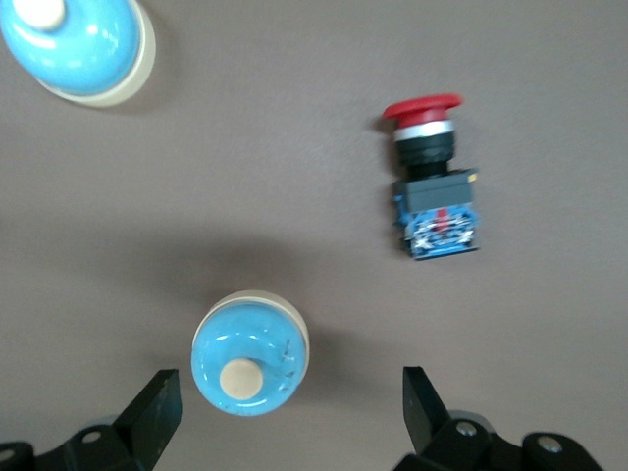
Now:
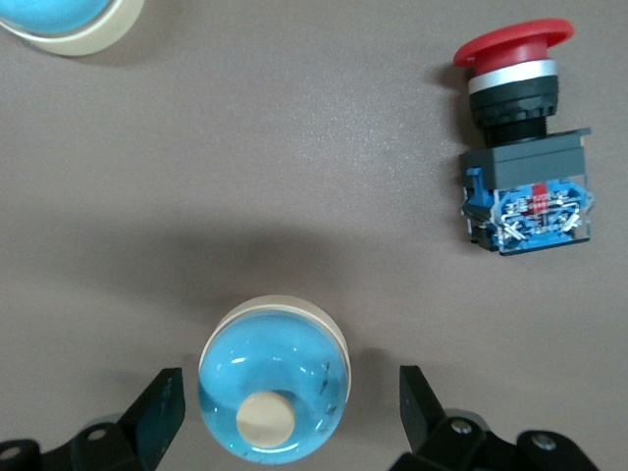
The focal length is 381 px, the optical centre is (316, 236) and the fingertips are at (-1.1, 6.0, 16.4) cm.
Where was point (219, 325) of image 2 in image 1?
[208, 312]
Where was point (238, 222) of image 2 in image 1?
[224, 233]
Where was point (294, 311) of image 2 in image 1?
[265, 302]
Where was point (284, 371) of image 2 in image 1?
[256, 345]
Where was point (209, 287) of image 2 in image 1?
[201, 284]
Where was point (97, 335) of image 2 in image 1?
[112, 320]
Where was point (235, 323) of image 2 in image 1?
[220, 310]
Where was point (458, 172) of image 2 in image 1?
[391, 196]
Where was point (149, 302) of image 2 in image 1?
[154, 295]
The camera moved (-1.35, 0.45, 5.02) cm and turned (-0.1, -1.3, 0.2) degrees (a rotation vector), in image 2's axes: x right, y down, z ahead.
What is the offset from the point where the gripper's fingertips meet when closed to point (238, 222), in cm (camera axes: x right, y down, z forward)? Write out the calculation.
In image 1: (224, 233)
Lens distortion: small
Without the rotation = (224, 233) rotated by (0.1, 1.3, -0.2) degrees = (233, 233)
Shift in y = 233 - 222 = 11 px
Pixels from centre = 233 - 236 = -3 px
Depth = (focal length * move down - pixels from centre * move ahead) / shift = (381 * 0.45 - (-3) * 5.02) / 11 = (171.45 - (-15.06)) / 11 = 186.51 / 11 = 17.0 cm
Right of the camera = (x - centre x) * depth / focal length = (238 - 316) * 17.0 / 381 = -3.5 cm
Down from the camera = (y - centre y) * depth / focal length = (222 - 236) * 17.0 / 381 = -0.6 cm
From the fingertips = (right, down, depth) - fingertips = (-3.5, -0.6, 17.0) - (-1.1, 6.0, 16.4) = (-2.4, -6.6, 0.6) cm
Is that point where the fingertips would close? no
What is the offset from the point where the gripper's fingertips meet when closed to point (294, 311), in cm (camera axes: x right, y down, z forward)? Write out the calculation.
In image 1: (265, 302)
Lens distortion: small
Without the rotation = (265, 302) rotated by (0.1, 1.3, -0.2) degrees = (274, 301)
Shift in x = 274 - 294 = -20 px
Pixels from centre = 274 - 316 = -42 px
Depth = (focal length * move right - pixels from centre * move ahead) / shift = (381 * (-1.35) - (-42) * 5.02) / (-20) = (-514.35 - (-210.84)) / (-20) = -303.51 / (-20) = 15.2 cm
Right of the camera = (x - centre x) * depth / focal length = (294 - 316) * 15.2 / 381 = -0.9 cm
Down from the camera = (y - centre y) * depth / focal length = (311 - 236) * 15.2 / 381 = 3.0 cm
From the fingertips = (right, down, depth) - fingertips = (-0.9, 3.0, 15.2) - (-1.1, 6.0, 16.4) = (0.2, -3.0, -1.2) cm
Is that point where the fingertips would close? no
